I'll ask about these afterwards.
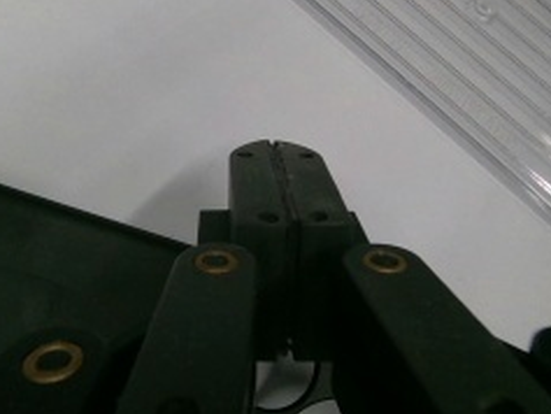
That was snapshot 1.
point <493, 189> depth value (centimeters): 14.3
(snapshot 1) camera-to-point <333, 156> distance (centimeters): 13.1
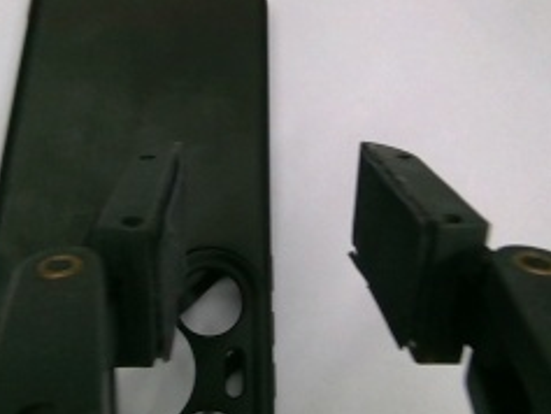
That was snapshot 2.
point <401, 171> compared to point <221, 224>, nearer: point <401, 171>
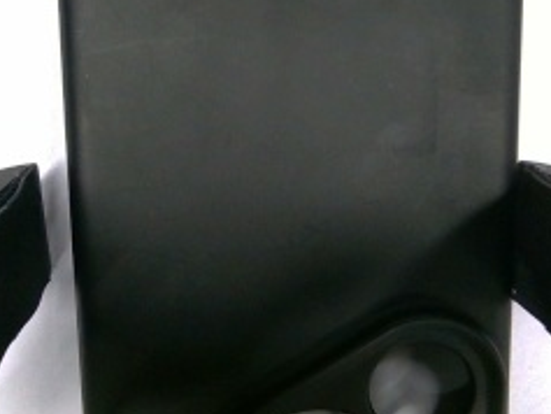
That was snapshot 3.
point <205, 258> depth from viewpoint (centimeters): 8.7
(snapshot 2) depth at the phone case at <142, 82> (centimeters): 15.3
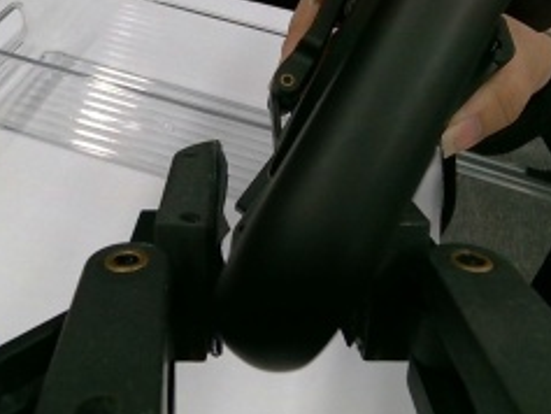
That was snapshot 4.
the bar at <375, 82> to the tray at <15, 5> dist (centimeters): 36.9
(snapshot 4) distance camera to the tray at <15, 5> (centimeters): 34.7
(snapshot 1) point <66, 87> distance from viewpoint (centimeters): 11.6
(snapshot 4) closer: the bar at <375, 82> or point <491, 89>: bar at <375, 82>
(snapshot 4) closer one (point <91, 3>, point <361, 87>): point <361, 87>
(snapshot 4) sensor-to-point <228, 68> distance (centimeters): 42.6
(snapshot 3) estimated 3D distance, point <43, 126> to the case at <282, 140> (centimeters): 5.4
